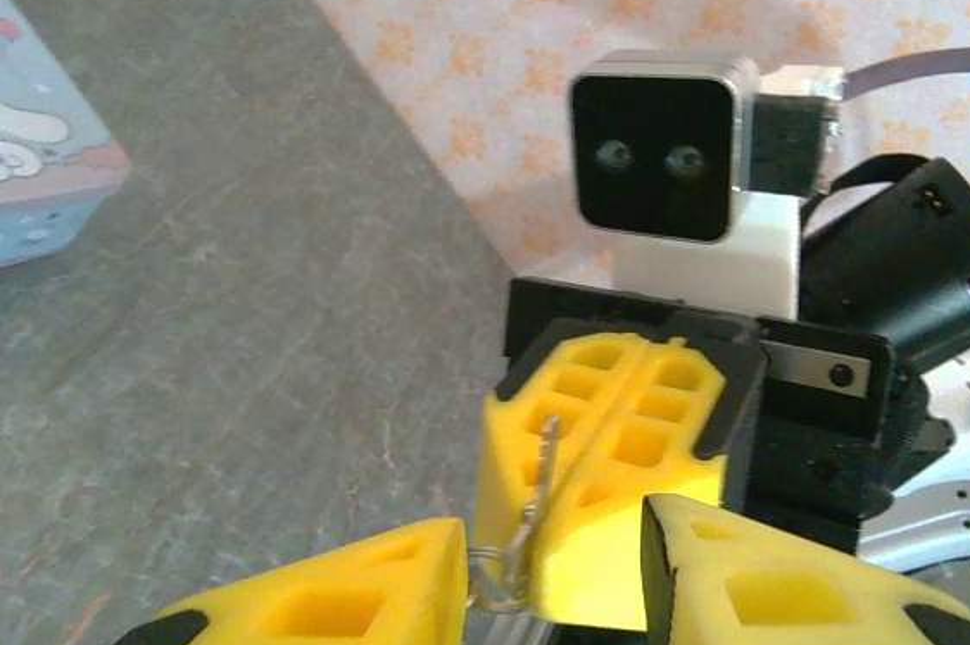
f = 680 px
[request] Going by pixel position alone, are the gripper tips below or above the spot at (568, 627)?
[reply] above
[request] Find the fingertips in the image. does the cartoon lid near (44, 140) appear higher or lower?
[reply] higher
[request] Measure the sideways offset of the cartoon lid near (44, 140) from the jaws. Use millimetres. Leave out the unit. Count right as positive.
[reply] -249
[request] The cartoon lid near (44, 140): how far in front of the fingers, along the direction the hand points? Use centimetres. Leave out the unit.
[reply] 25.1
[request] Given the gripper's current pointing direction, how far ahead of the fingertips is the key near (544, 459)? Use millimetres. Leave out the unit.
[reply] 25
